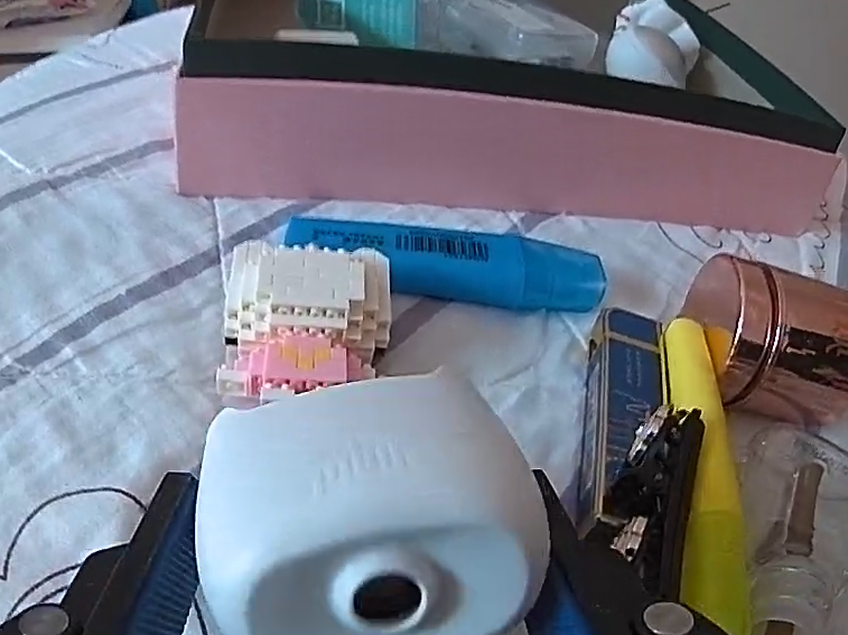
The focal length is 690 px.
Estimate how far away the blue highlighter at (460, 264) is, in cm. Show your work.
Actual span ≈ 10.5 cm
Endpoints: (280, 239), (606, 285)
Span in pixels = √((606 - 280)² + (285 - 239)²) = 329 px
Depth = focal length × actual span / span in pixels = 690 × 10.5 / 329 = 22.0 cm
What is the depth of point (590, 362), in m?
0.195
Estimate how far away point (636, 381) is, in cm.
17.9
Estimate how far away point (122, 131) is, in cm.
26.4
